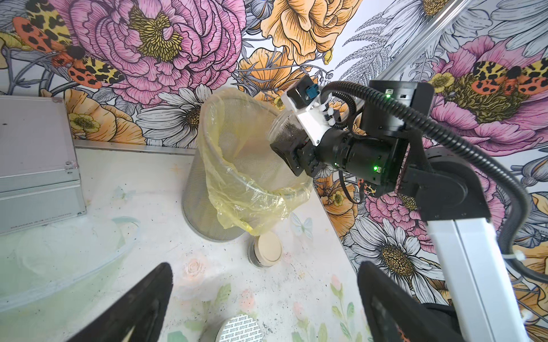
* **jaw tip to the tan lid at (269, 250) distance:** 42.5 centimeters
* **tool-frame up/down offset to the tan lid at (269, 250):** down 31.5 centimeters
